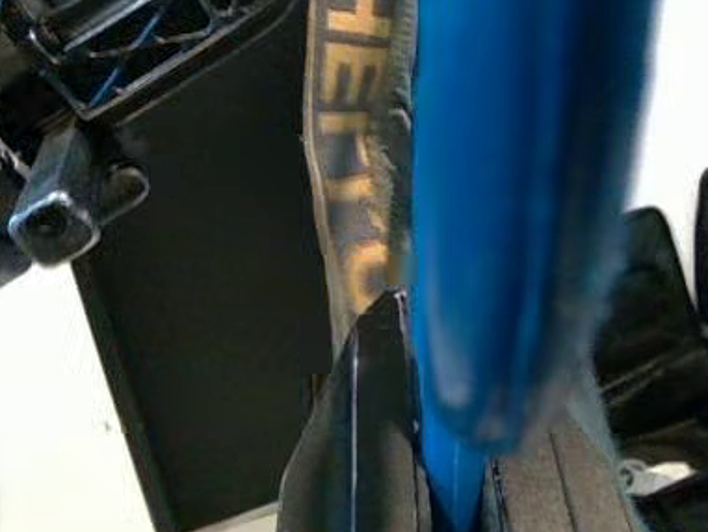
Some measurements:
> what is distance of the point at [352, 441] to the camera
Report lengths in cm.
7.4 cm
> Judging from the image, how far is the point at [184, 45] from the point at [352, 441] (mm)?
123 mm
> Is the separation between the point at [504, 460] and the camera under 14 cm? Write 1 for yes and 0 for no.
1
